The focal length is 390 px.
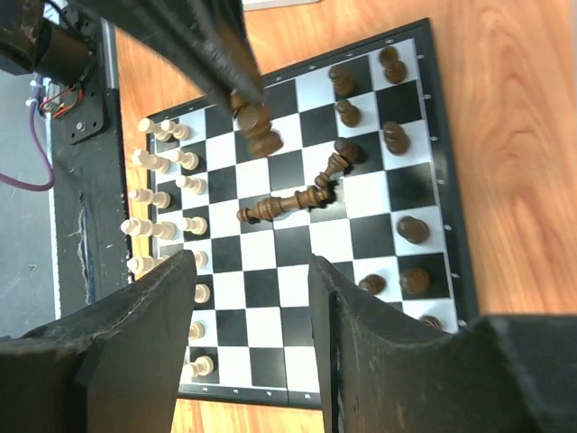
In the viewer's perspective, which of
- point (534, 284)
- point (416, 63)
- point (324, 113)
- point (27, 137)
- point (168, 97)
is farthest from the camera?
point (27, 137)

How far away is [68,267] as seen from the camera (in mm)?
449

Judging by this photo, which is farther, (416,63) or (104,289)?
(104,289)

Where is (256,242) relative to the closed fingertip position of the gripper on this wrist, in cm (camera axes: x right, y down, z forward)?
(-1.3, 0.5, 18.0)

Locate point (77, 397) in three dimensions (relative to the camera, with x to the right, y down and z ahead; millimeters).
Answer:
(-32, 27, 56)

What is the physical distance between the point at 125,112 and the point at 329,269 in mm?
403

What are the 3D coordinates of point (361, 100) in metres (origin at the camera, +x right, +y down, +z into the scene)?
(0.056, -0.090, 0.304)

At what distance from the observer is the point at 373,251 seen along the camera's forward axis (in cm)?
28.8

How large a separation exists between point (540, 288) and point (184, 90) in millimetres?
359

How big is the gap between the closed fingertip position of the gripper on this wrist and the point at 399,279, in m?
0.161

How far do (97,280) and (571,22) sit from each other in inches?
19.00

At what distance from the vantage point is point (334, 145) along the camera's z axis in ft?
0.949

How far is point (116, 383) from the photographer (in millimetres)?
71

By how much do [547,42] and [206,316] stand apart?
331 millimetres

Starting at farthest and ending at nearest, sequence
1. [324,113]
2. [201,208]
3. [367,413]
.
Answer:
[201,208], [324,113], [367,413]

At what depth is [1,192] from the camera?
0.529 meters

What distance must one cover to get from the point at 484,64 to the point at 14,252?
22.71 inches

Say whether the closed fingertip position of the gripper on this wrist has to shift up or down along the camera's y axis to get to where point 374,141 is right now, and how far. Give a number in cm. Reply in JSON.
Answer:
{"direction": "up", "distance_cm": 7.4}

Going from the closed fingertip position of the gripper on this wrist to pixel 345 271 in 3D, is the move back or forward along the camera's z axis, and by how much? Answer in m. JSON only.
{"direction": "forward", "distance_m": 0.146}

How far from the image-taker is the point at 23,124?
1.716ft

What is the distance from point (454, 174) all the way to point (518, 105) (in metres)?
0.066

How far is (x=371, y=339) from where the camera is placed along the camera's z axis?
66mm

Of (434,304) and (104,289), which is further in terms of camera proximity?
(104,289)

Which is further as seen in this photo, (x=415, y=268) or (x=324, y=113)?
(x=324, y=113)

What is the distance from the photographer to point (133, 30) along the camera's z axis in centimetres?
12.8

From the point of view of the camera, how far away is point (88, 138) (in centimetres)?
45.9

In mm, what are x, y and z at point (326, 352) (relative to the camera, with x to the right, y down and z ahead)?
(10, 35, 100)
